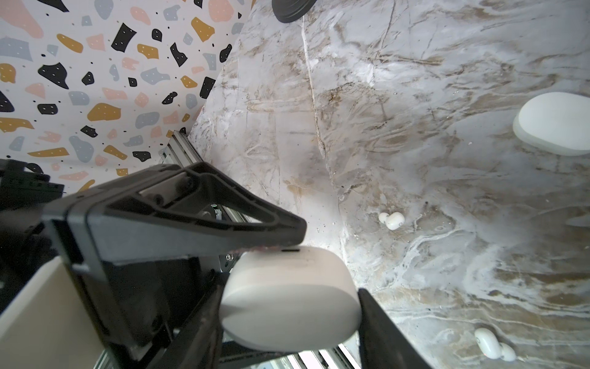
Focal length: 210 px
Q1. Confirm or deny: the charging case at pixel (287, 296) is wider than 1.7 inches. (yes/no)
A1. Yes.

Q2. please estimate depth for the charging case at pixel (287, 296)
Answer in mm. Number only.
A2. 80

